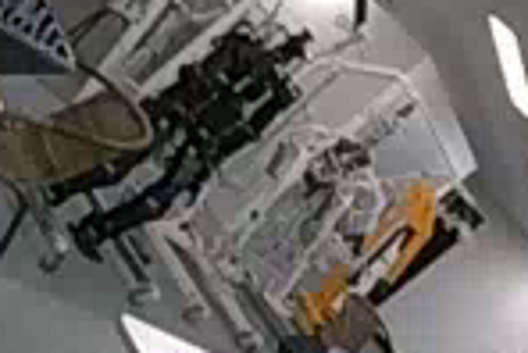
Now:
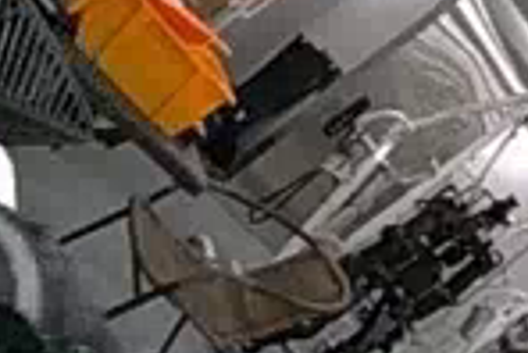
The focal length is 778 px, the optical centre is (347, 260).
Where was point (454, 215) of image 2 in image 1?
[251, 50]
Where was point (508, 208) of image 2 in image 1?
[303, 42]
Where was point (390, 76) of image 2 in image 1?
out of view
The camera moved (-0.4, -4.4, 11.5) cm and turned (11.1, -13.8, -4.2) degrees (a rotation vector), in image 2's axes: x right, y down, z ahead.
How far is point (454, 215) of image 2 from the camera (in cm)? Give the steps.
Same point in image 1: (251, 50)
Lens distortion: small
With the camera's turn undone = (251, 50) rotated by (-11.1, 13.8, 4.2) degrees = (450, 206)
Disparity in y = 206 - 215 = -9 px, too small to triangulate
Depth ≈ 326.2 cm
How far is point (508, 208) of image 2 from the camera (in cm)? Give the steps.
Same point in image 1: (303, 42)
Lens distortion: small
With the camera's turn undone = (303, 42) rotated by (-11.1, 13.8, 4.2) degrees = (501, 201)
Disparity in x = 501 - 508 = -7 px, too small to triangulate
Depth ≈ 333.8 cm
